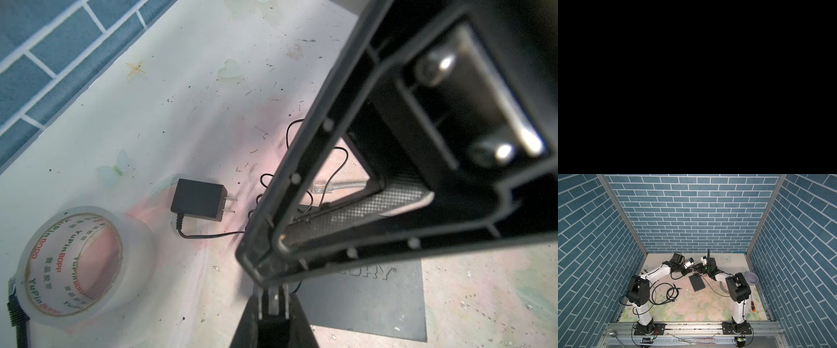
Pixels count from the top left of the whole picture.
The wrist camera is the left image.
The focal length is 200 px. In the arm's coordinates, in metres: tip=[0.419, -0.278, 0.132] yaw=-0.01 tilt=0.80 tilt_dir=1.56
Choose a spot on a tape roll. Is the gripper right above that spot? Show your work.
Tape roll: at (76, 258)
Where the gripper would land: (269, 280)
Error right in the image ≈ -0.206 m
Error up in the image ≈ 0.021 m
Image right, in the arm's axes = (cos(yaw), sin(yaw)) = (cos(-0.01), sin(-0.01)) = (1.000, -0.010)
Image up, in the arm's axes = (-sin(yaw), cos(yaw)) = (0.010, 1.000)
Move = error right × image right + error up × image up = -0.206 × (1.000, -0.010) + 0.021 × (0.010, 1.000) = (-0.206, 0.023) m
Target = tip + move = (0.419, -0.278) + (-0.206, 0.023) = (0.213, -0.255) m
Length of the move = √((-0.206)² + 0.023²) = 0.207 m
Lined up (within 0.02 m)? 0.207 ≥ 0.02, so no
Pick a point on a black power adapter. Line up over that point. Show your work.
Black power adapter: at (198, 200)
Where the gripper would land: (269, 280)
Error right in the image ≈ -0.075 m
Error up in the image ≈ 0.073 m
Image right, in the arm's axes = (cos(yaw), sin(yaw)) = (cos(-0.01), sin(-0.01)) = (1.000, -0.010)
Image up, in the arm's axes = (-sin(yaw), cos(yaw)) = (0.010, 1.000)
Move = error right × image right + error up × image up = -0.075 × (1.000, -0.010) + 0.073 × (0.010, 1.000) = (-0.074, 0.074) m
Target = tip + move = (0.419, -0.278) + (-0.074, 0.074) = (0.345, -0.204) m
Length of the move = √((-0.074)² + 0.074²) = 0.105 m
Lined up already (within 0.02 m)? 0.105 ≥ 0.02, so no
